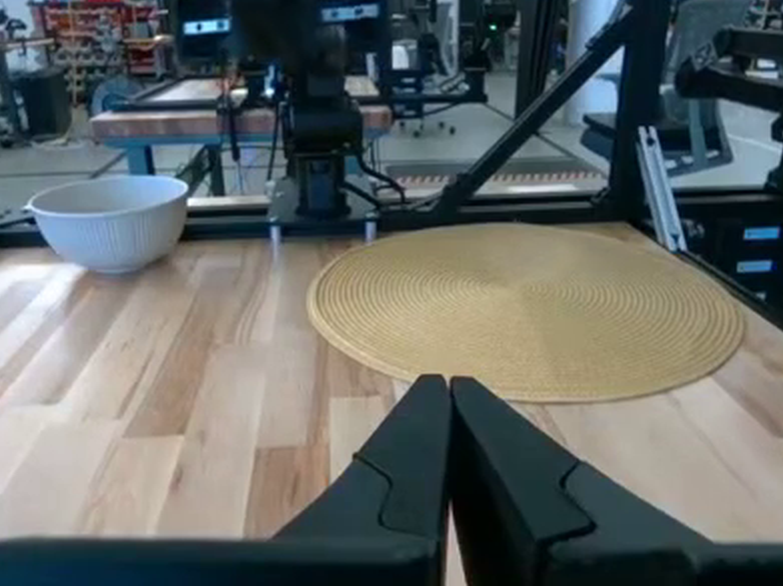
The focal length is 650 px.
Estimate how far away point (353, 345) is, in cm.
50.9
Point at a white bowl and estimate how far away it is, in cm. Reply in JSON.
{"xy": [115, 217], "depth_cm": 60.9}
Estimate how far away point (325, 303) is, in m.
0.582
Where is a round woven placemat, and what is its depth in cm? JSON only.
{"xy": [555, 313], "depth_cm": 55.5}
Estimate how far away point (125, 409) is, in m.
0.435
